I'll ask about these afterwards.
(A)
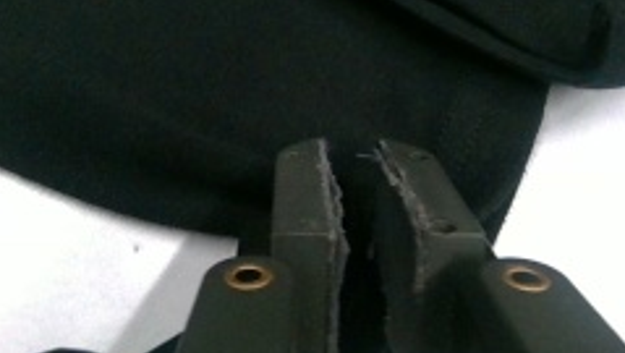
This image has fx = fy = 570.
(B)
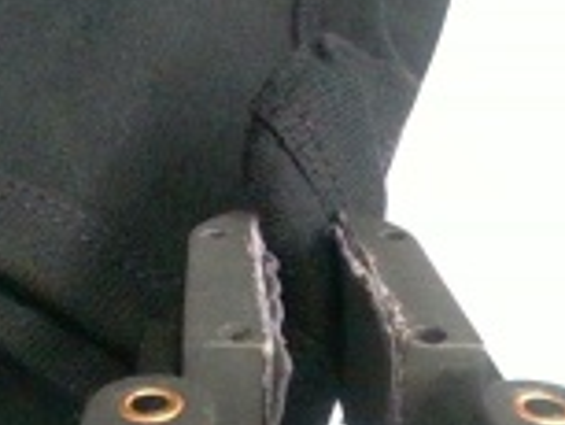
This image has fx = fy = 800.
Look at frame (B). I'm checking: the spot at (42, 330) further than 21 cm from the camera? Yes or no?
no
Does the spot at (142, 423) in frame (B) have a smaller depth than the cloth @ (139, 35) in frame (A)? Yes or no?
yes
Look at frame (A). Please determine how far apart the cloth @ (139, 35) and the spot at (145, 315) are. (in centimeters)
around 6.3 cm
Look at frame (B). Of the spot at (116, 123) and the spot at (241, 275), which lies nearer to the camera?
the spot at (241, 275)
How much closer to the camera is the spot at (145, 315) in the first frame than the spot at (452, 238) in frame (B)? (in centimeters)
6.6 cm
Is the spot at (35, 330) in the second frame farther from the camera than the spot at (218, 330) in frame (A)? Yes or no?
yes
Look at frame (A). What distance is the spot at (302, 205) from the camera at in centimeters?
around 8.1 cm
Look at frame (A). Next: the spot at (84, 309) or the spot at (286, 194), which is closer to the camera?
the spot at (286, 194)
